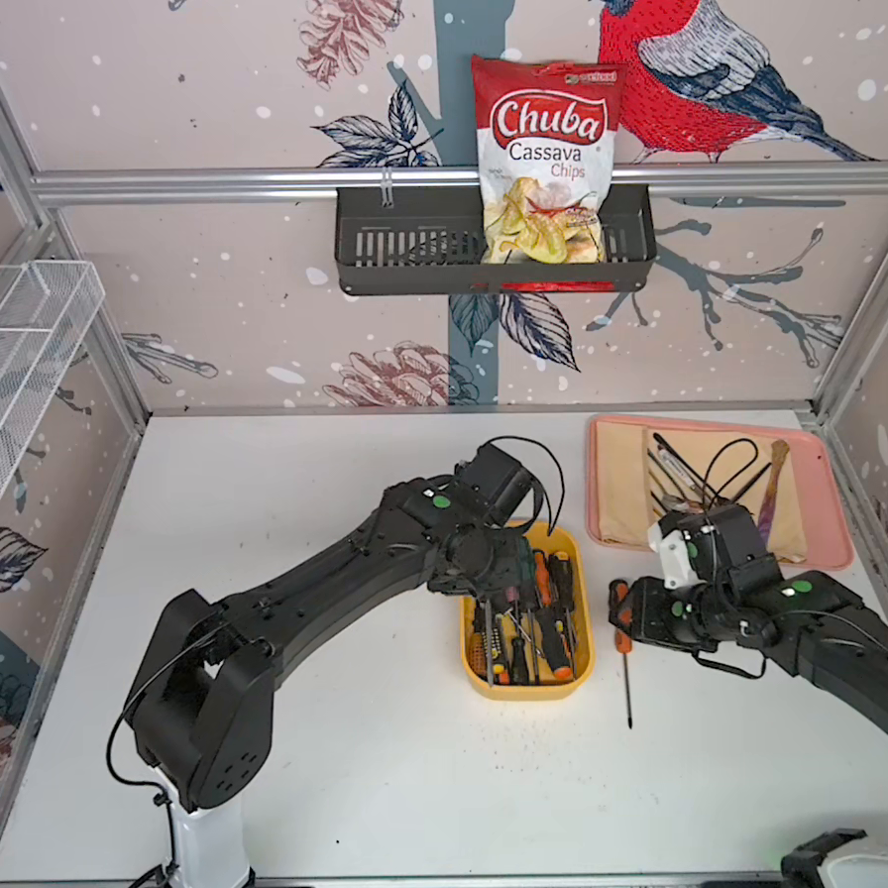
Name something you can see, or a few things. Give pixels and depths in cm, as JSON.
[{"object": "wooden handled knife", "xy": [781, 447], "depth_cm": 116.7}]
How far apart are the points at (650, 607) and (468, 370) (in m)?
0.61
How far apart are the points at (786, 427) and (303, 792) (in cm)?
94.9
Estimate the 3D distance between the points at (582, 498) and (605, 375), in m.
0.26
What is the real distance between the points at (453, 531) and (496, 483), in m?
0.09
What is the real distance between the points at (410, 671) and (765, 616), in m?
0.47
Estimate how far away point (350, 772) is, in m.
0.85
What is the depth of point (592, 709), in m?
0.90
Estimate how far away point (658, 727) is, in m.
0.88
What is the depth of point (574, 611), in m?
0.95
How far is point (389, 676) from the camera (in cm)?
92.8
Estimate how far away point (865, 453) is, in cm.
118.1
